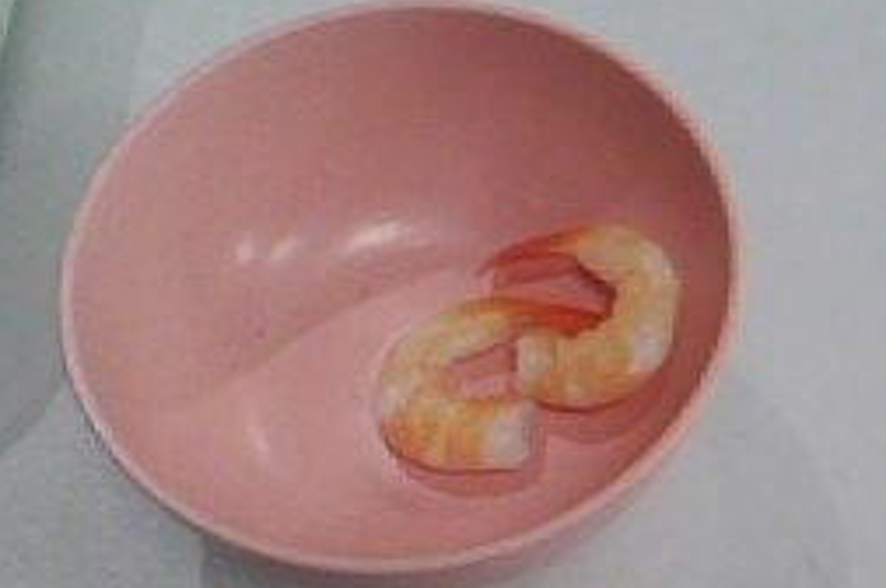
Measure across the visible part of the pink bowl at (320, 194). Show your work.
Real size ≈ 13.1 cm
Edges: (64, 290), (737, 290)
Size in pixels = 737 − 64 = 673 px
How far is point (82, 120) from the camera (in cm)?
43.3
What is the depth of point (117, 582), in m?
0.369
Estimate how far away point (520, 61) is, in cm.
37.3
